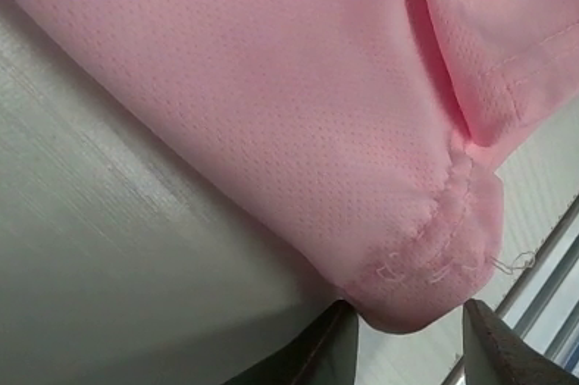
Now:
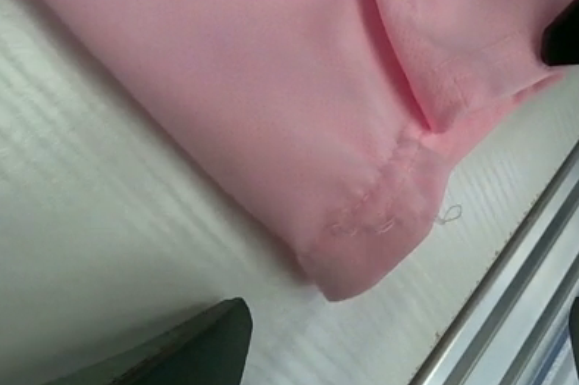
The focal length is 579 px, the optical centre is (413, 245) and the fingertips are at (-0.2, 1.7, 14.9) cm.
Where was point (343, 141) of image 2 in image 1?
[391, 162]
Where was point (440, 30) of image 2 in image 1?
[494, 18]
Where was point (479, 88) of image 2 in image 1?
[535, 96]
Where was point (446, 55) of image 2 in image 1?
[500, 54]
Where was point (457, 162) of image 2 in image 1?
[496, 165]
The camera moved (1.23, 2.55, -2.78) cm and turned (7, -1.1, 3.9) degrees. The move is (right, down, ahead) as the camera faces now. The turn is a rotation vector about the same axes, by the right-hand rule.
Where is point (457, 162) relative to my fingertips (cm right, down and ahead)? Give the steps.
Same point in image 1: (496, 165)
Lens distortion: small
Without the rotation = (496, 165) rotated by (-7, 1.1, -3.9) degrees = (503, 230)
Parallax in y = 230 - 162 = 68 px
Pixels from centre = 230 - 245 = -15 px
Depth = (focal length * move down - pixels from centre * move ahead) / parallax = (579 * 2.55 - (-15) * (-2.78)) / 68 = (1476.45 - 41.7) / 68 = 1434.75 / 68 = 21.1 cm
Right of the camera = (x - centre x) * depth / focal length = (457 - 413) * 21.1 / 579 = 1.6 cm
Down from the camera = (y - centre y) * depth / focal length = (162 - 245) * 21.1 / 579 = -3.0 cm
From the fingertips = (right, down, depth) - fingertips = (1.6, -3.0, 21.1) - (-0.2, 1.7, 14.9) = (1.8, -4.7, 6.2) cm
Would closing now pinch that exact spot? no
